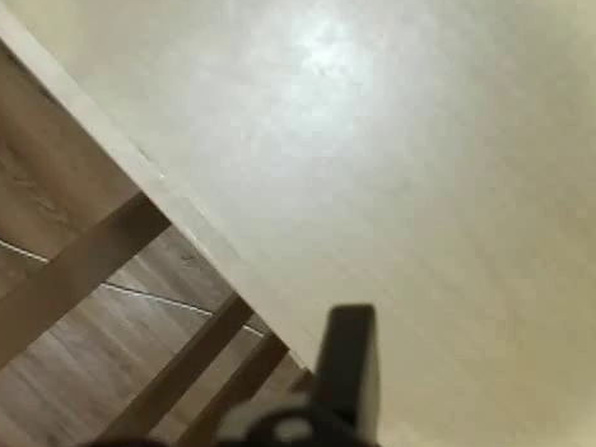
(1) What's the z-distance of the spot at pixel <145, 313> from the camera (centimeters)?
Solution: Somewhere near 171.3cm.
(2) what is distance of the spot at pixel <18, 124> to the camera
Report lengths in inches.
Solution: Approximately 63.1in.
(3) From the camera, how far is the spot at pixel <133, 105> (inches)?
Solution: About 19.6in from the camera.
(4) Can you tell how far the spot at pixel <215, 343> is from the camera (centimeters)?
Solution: 74.4cm or so.
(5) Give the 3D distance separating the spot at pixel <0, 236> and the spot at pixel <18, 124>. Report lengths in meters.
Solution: 0.235m
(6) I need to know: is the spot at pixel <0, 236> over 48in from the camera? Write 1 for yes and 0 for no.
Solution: 1
